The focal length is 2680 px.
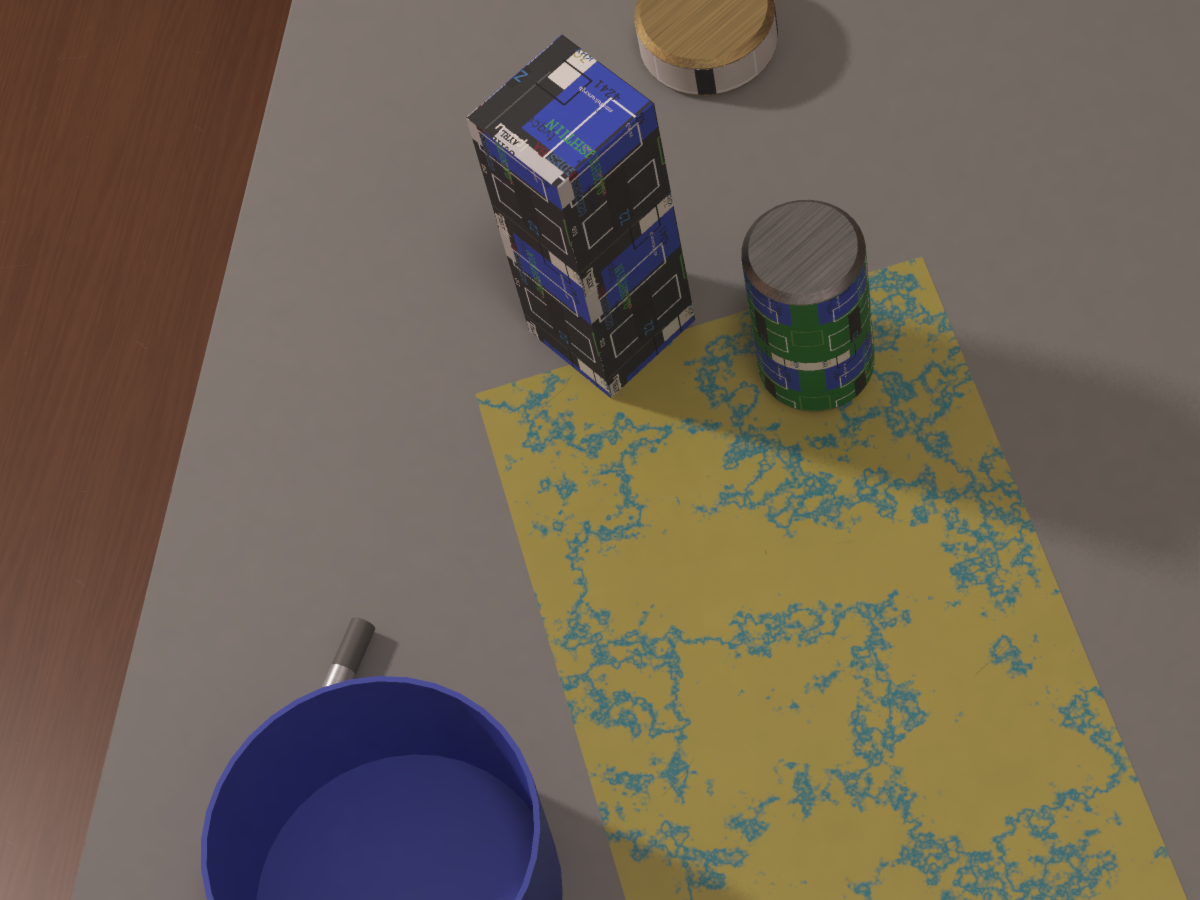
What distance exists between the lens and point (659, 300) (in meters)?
1.498

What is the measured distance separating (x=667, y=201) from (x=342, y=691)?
0.314m

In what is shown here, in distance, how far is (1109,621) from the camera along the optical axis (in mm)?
1423

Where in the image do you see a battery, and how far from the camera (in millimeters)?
(350, 652), 1457 millimeters

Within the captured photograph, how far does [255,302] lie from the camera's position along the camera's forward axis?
159.3 centimetres

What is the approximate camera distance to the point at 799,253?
1.414m

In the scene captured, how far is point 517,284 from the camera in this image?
1509mm

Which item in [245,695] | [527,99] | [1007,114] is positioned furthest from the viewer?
[1007,114]

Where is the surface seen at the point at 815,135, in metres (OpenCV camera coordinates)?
(0.128, -0.188, 1.598)

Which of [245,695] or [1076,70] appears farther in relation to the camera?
[1076,70]

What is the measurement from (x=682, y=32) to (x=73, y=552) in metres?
1.159

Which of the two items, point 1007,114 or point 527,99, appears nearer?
point 527,99

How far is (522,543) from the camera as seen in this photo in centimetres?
149.1

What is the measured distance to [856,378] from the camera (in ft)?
4.880

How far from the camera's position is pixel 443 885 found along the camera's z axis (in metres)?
1.396

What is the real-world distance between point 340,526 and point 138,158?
1.355m

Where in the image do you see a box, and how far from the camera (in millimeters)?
(585,213), 1379 millimeters

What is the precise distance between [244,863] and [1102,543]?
0.487m

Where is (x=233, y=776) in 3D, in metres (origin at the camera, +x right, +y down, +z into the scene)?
(-0.184, 0.164, 1.349)
